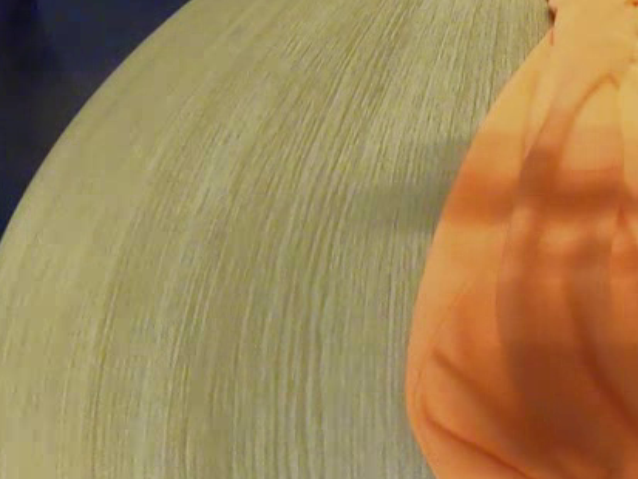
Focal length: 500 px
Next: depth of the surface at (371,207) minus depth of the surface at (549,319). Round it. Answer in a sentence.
The surface at (371,207) is 7cm farther back.
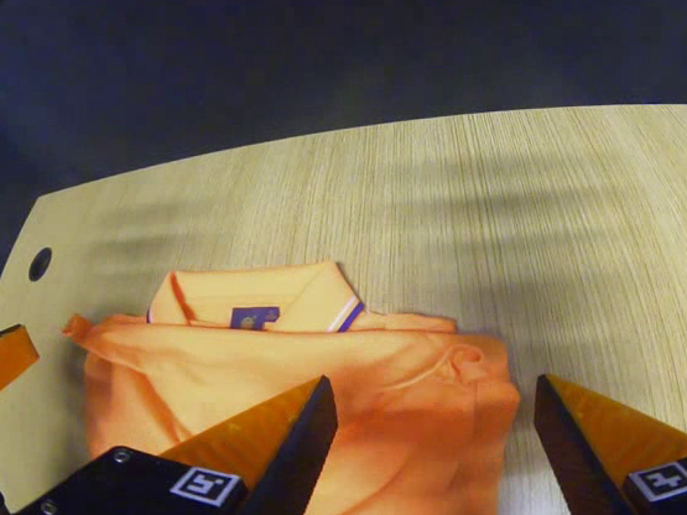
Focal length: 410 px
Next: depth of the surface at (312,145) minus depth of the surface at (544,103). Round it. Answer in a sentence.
The surface at (312,145) is 6cm farther back.
